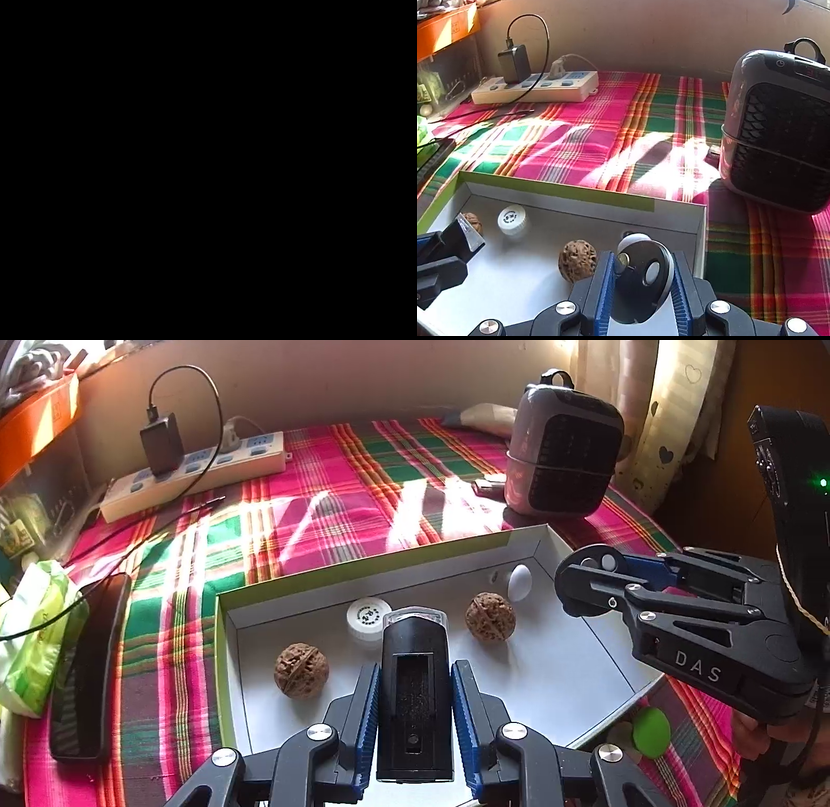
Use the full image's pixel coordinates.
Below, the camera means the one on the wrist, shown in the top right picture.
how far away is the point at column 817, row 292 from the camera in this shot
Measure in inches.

The point at column 817, row 292 sits about 6 in away.

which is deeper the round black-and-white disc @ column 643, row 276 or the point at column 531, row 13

It's the point at column 531, row 13.

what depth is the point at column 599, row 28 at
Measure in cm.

The depth is 47 cm.

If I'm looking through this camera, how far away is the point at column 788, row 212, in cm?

Roughly 20 cm.

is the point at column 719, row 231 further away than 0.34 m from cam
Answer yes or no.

no

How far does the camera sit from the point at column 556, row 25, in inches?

I'd estimate 19 in.

